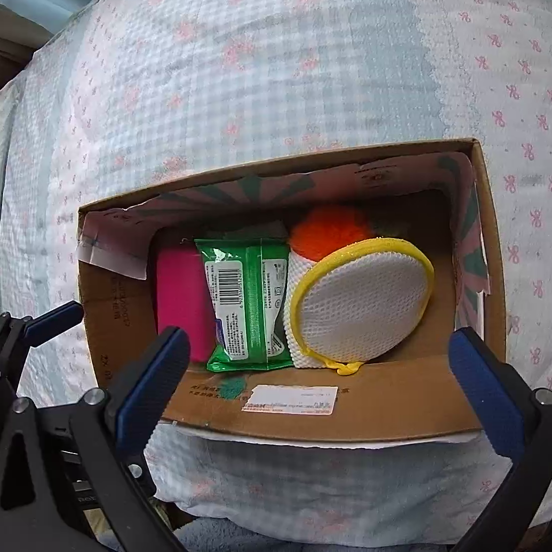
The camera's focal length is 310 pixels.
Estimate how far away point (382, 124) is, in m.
0.256
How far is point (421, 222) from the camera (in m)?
0.238
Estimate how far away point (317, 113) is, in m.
0.269
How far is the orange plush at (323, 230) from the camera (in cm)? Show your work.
Physical size: about 5.5 cm
Edge pixels: (290, 246), (362, 214)
Apparent size = sqrt((362 - 290)^2 + (246 - 214)^2) = 79 px
Distance from the camera = focal length * physical size / apparent size = 310 * 5.5 / 79 = 21.6 cm
